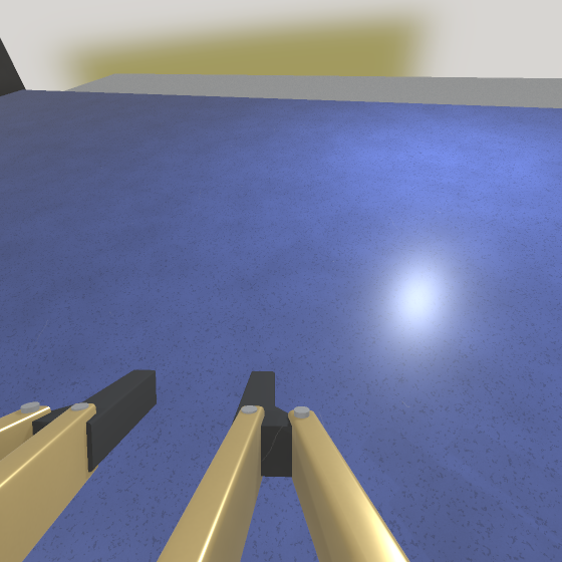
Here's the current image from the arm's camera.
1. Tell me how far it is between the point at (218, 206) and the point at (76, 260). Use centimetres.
~18.5 cm.
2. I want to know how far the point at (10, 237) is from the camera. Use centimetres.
~46.2 cm.
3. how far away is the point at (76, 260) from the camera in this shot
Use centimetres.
~41.2 cm.
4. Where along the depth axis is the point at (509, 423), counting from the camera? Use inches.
~9.2 in.
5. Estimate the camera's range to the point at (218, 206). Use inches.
~19.1 in.
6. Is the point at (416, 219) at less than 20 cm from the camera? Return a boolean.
False
